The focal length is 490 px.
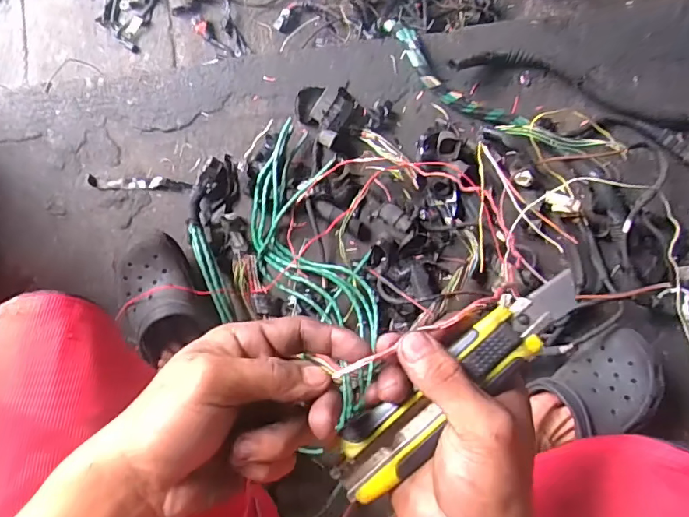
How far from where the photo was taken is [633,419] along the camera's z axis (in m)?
0.652

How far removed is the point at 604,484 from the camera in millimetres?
291

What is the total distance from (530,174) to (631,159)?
0.558 feet

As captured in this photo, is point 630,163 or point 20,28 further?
point 20,28

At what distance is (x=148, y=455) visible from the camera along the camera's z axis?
217mm

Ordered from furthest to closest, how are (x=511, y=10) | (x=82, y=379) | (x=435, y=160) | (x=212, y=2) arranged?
1. (x=212, y=2)
2. (x=511, y=10)
3. (x=435, y=160)
4. (x=82, y=379)

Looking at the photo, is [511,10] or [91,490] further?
[511,10]

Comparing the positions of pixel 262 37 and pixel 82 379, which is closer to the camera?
pixel 82 379

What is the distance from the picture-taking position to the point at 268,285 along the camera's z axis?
76.4 cm

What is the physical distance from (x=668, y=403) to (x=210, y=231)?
75.7 cm

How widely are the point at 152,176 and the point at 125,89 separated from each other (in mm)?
157

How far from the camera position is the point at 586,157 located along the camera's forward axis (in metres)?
0.765

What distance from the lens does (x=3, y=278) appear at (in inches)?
30.42

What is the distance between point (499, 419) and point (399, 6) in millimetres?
1104

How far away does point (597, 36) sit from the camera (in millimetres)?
790

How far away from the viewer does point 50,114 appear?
0.807 m

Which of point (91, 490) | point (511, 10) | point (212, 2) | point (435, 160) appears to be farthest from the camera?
point (212, 2)

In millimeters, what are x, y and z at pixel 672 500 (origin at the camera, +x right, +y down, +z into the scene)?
(177, 131, 272)

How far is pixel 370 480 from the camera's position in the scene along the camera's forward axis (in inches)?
10.08

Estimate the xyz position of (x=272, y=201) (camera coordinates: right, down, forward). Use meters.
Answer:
(-0.111, -0.089, 0.762)

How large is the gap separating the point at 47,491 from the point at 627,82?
90.4 cm

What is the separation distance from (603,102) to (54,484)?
0.868m

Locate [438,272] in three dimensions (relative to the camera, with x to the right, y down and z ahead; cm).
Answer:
(14.9, 2.3, 79.1)
